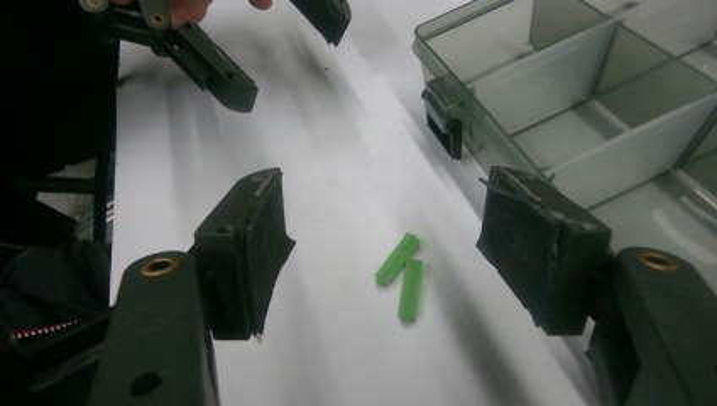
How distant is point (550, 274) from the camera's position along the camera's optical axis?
0.076 meters

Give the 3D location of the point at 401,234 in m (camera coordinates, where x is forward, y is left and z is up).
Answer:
(0.162, -0.019, -0.014)

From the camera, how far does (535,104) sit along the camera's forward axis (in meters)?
0.162

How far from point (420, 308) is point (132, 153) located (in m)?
0.226

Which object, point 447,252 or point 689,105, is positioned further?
point 447,252

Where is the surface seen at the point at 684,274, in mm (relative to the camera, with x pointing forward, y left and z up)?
(64, -57, -13)

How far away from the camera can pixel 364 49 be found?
0.792 feet

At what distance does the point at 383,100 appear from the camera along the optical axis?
0.211 meters

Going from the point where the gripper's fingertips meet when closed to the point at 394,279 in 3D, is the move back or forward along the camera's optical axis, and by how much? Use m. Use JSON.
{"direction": "forward", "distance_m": 0.039}

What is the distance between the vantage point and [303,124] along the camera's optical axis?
0.219 metres

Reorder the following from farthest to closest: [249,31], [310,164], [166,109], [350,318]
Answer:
[249,31]
[166,109]
[310,164]
[350,318]

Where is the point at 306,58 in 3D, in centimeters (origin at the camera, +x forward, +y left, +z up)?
(25.5, 3.5, 10.0)

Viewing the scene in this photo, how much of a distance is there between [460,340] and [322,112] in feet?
0.487

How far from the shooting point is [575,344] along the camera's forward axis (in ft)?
0.401

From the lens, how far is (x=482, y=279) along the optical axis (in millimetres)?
142

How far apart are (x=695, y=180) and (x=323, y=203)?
0.500 ft

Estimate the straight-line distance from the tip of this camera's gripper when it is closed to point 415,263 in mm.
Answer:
45

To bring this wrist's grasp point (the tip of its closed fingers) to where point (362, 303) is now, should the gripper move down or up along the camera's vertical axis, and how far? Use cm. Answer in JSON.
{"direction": "down", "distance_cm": 3.5}

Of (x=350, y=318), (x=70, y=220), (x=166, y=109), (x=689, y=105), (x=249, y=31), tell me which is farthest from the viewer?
(x=70, y=220)

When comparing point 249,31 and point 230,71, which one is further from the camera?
point 249,31

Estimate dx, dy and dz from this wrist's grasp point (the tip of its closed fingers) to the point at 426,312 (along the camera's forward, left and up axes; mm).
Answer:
(29, -18, -35)

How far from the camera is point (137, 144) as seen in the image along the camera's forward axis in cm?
25.8

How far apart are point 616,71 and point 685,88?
0.030 metres

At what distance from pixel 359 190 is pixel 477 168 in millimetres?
57

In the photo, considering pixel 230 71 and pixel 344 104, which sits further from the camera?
pixel 344 104

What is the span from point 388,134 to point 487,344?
0.370ft

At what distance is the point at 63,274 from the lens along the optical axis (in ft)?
0.767
